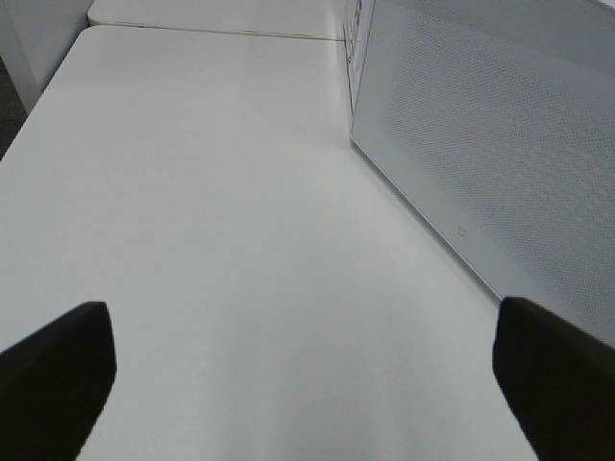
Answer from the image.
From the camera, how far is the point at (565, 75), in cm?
Its depth is about 28.4 cm.
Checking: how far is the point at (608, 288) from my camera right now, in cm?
It's roughly 30.3 cm from the lens.
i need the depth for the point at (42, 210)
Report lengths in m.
Somewhere near 0.440 m.
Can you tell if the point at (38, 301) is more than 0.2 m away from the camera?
yes
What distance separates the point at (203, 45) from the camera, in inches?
The point at (203, 45) sits about 25.9 in away.
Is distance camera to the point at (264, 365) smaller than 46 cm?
yes
